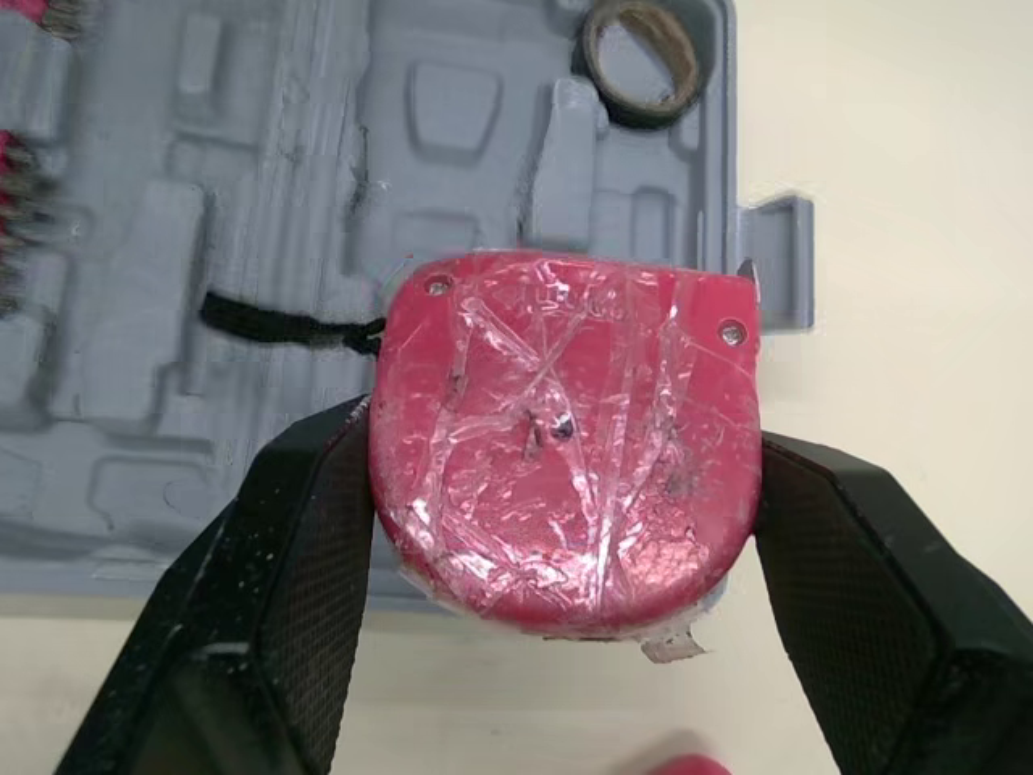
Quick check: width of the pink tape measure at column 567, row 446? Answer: 0.056 m
